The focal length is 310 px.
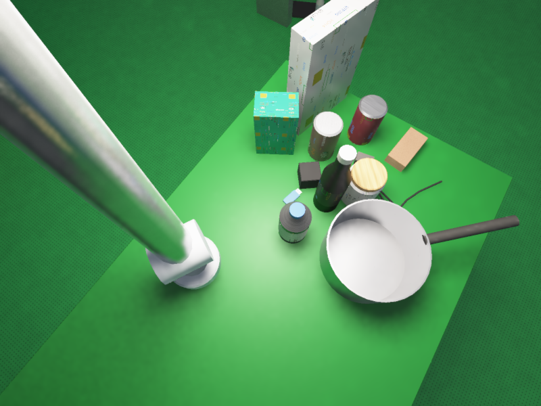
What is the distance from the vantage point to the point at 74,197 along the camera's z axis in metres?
1.770

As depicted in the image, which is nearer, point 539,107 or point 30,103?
point 30,103

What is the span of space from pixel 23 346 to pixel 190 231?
155.0cm

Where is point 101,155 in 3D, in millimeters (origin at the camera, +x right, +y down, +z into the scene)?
(-154, -44, 285)

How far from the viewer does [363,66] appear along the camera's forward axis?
2112 millimetres

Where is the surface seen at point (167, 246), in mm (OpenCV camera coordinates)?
(-156, 66, 470)

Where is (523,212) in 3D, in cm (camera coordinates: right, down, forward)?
(141.5, 5.5, 174.4)

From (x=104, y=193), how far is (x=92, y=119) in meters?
0.079

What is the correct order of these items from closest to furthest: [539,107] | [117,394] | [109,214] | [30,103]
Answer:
[30,103] < [109,214] < [117,394] < [539,107]

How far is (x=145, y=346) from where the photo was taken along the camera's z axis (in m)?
0.639

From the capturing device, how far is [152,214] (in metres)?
0.394

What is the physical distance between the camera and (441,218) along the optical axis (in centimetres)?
73.9

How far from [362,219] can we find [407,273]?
0.152m

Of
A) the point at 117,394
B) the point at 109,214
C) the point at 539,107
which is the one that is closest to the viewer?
the point at 109,214

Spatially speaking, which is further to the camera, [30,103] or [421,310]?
[421,310]

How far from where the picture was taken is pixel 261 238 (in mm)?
720

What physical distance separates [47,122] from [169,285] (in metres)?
0.515

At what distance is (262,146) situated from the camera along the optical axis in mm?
764

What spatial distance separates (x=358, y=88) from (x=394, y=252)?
5.332 feet

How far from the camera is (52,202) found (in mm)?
1759

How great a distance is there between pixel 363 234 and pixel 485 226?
0.770ft

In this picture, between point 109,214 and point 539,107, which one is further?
point 539,107

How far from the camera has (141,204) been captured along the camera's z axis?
36.6cm
